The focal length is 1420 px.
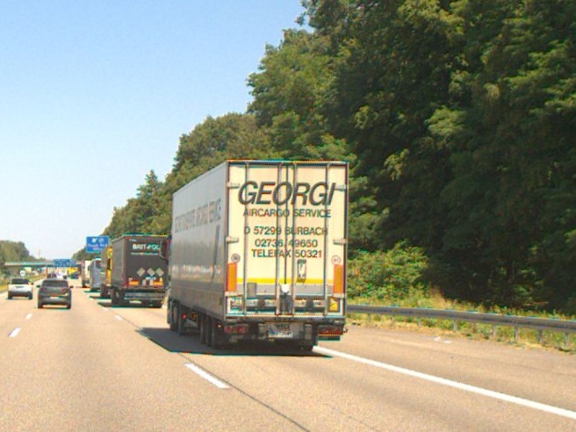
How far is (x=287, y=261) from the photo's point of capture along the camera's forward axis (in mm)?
29287

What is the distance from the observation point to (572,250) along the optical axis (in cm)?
7217

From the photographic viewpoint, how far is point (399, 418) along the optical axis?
638 inches

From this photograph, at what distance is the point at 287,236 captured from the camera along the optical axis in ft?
95.8

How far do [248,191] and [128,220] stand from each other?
167 ft

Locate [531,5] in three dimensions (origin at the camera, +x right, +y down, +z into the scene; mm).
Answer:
(12328, -10233, 75628)

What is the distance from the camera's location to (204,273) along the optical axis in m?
34.8

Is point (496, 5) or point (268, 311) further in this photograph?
point (496, 5)

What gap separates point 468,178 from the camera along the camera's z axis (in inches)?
3164

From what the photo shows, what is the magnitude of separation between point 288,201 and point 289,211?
0.19 metres

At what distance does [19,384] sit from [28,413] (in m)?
4.14

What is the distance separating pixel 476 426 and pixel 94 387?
6.27 m

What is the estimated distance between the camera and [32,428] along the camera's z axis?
1417 centimetres

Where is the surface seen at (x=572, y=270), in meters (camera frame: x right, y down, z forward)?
(14.03, 2.61, 73.40)

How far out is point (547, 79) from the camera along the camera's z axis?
238ft

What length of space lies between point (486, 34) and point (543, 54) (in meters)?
11.1

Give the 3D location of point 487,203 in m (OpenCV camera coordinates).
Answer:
(10.89, -0.63, 80.62)

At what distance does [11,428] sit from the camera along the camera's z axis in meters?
14.1

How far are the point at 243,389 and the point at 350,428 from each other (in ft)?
17.0
